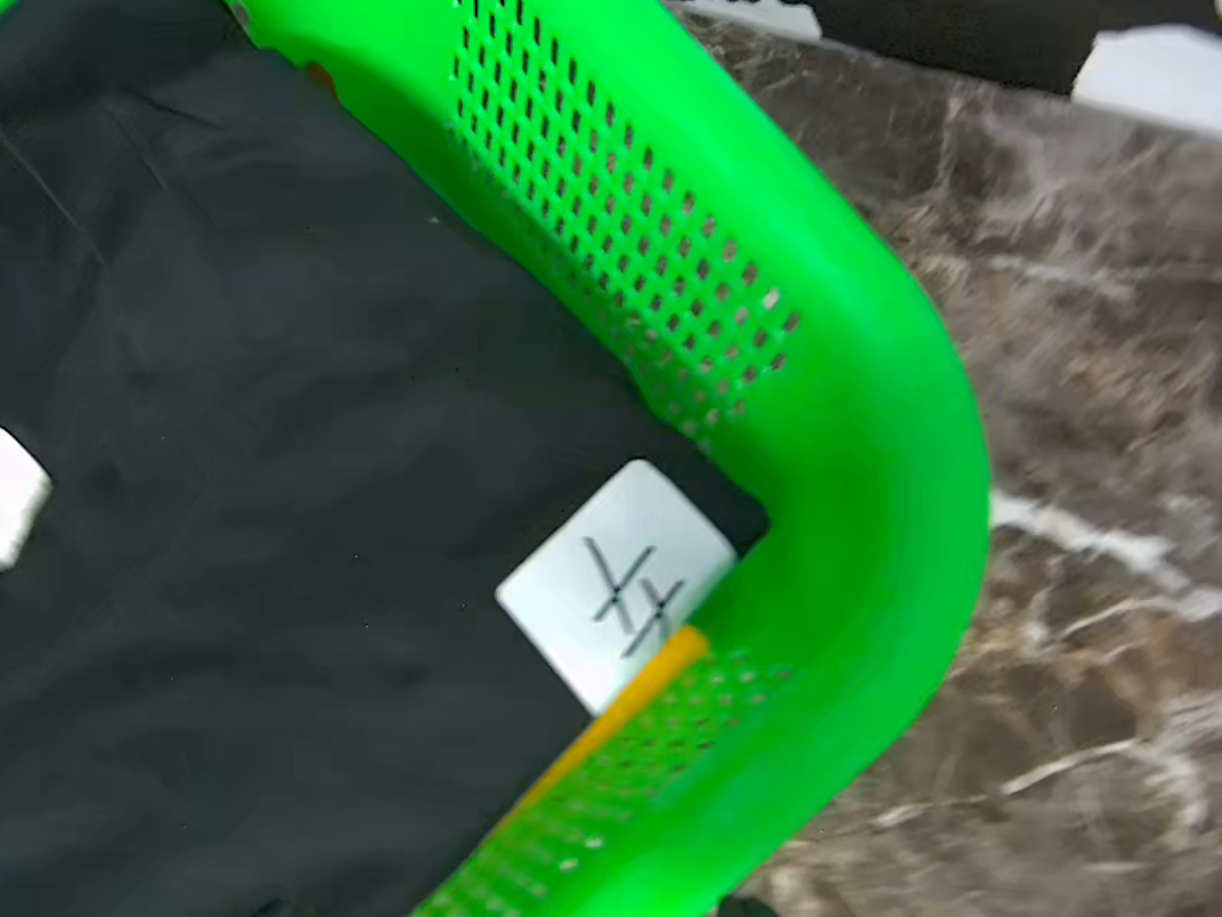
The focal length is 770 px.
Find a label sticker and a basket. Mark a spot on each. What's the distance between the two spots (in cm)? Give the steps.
Label sticker: at (613, 583), depth ≈ 17.5 cm
Basket: at (898, 383), depth ≈ 15.6 cm
Difference in the image plane ≈ 6.8 cm
Depth difference = 17.5 - 15.6 = 1.9 cm
Straight-line distance = sqrt(difference in the image plane^2 + depth difference^2) = sqrt(6.8^2 + 1.9^2) = 7.1 cm
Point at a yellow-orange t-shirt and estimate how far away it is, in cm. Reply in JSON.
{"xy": [613, 714], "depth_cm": 17.8}
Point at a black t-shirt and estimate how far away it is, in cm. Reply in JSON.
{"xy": [129, 674], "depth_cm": 18.6}
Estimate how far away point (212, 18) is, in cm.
20.8
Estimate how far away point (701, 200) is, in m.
0.172
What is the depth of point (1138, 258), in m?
0.261
